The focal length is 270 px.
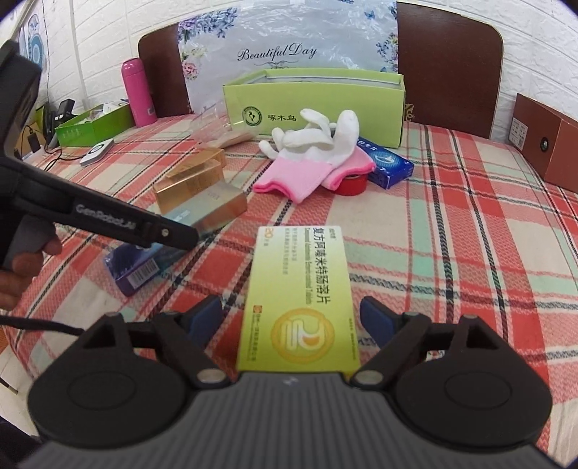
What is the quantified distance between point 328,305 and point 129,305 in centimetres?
15.5

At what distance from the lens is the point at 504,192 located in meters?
0.267

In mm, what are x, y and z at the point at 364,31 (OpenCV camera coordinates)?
(138, -371, 376)

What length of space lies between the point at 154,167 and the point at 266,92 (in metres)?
0.208

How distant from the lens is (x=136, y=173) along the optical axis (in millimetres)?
368

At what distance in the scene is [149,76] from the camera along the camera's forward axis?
57.3 cm

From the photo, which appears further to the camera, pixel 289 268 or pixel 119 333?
pixel 289 268

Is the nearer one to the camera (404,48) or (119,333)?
(119,333)

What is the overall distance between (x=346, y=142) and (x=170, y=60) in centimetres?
55.7

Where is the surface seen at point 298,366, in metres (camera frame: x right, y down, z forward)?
(0.004, 0.065, 0.120)

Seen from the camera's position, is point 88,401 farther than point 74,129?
No

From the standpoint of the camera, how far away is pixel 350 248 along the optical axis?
0.721 ft

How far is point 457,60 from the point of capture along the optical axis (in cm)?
34.4

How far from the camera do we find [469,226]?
0.749 ft

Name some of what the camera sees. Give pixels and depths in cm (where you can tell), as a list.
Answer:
- red tape roll (352, 184): 27.2 cm
- yellow-green medicine box (300, 303): 15.8 cm
- pink bottle (137, 92): 54.7 cm
- blue carton (387, 162): 29.4 cm
- brown box (546, 141)

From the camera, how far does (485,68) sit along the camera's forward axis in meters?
0.326

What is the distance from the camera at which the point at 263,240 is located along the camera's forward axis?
0.657ft

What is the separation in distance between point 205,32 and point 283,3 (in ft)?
0.623
